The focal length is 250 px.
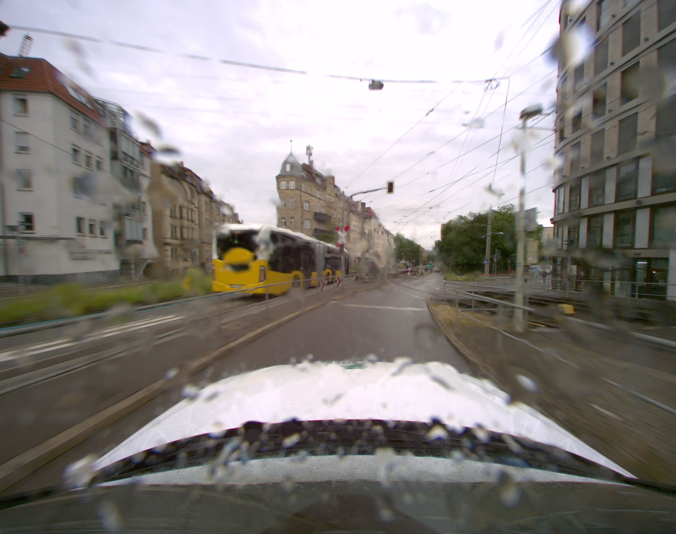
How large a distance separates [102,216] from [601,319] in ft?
118

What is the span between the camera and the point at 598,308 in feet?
34.5

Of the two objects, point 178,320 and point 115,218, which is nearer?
point 178,320

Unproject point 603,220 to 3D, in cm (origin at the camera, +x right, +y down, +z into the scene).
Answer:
(1704, -288, 1656)

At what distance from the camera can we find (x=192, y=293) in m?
12.4

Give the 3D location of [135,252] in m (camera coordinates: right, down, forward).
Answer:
(-23.93, -1.53, 29.21)

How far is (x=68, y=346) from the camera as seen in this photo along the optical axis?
4.90m

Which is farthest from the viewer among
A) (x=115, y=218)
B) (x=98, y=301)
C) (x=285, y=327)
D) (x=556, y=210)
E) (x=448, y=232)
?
(x=448, y=232)

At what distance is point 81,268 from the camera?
860 inches

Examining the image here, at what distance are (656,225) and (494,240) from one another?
114 feet

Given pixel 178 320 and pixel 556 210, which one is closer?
pixel 178 320

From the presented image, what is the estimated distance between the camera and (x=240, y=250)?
33.7 ft

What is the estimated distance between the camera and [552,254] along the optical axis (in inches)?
858

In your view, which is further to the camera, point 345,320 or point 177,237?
point 177,237

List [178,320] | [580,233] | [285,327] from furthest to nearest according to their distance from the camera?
[580,233] → [178,320] → [285,327]

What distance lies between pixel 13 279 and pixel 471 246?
55831 millimetres

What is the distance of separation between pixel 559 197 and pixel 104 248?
4145cm

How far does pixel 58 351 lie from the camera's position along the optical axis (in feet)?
14.9

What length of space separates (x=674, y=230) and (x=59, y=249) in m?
38.7

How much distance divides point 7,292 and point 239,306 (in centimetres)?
1935

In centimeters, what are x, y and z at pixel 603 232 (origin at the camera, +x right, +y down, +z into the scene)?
(1704, -213, 1655)

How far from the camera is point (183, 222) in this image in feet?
132

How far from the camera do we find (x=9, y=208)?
1927 centimetres
